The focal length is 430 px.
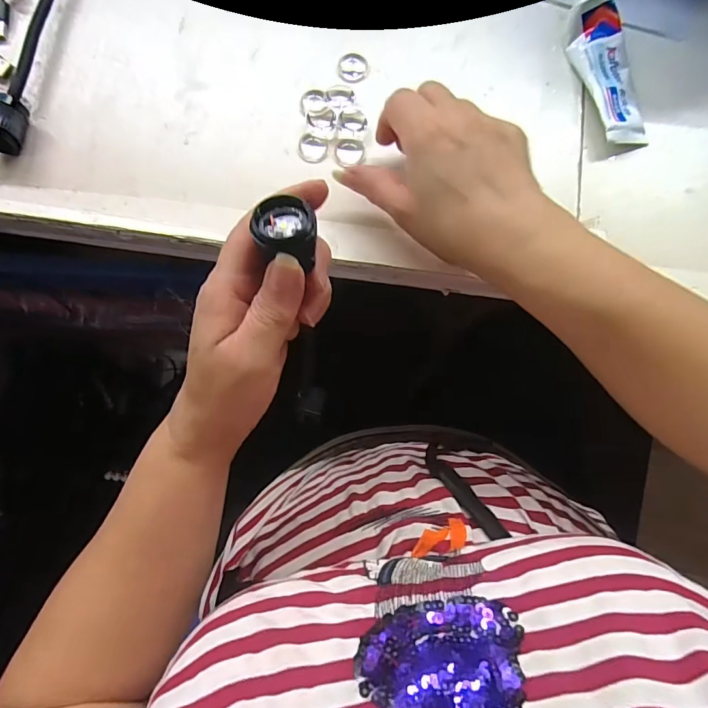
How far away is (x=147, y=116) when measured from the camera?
1.019 ft

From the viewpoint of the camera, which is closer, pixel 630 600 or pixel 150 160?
pixel 630 600

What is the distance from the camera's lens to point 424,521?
0.276 m

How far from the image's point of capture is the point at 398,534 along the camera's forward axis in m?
0.271

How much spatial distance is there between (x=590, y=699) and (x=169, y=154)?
374mm

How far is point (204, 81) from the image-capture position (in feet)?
1.038

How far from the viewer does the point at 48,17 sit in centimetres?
32.3

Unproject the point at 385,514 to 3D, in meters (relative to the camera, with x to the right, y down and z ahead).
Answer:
(0.021, 0.107, 0.290)

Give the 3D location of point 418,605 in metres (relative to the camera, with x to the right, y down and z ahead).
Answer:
(0.030, 0.118, 0.203)

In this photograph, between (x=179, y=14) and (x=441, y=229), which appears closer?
(x=441, y=229)

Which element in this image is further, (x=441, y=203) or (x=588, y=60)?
(x=588, y=60)

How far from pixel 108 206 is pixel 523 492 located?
350 mm

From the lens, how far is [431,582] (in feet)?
0.697

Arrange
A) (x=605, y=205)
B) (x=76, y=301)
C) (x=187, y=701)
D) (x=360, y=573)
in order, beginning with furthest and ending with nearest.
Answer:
(x=76, y=301), (x=605, y=205), (x=360, y=573), (x=187, y=701)

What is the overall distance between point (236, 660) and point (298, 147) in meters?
0.302

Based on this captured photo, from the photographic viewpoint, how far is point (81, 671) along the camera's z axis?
9.03 inches

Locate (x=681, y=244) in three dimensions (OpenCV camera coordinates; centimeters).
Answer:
(22.6, -7.6, 29.9)

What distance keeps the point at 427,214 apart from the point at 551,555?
7.38 inches

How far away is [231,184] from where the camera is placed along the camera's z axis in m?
0.304

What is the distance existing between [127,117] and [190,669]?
1.123ft

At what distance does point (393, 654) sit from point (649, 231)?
307mm

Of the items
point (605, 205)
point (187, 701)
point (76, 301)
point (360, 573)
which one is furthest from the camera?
point (76, 301)

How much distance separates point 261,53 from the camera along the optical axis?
12.67 inches
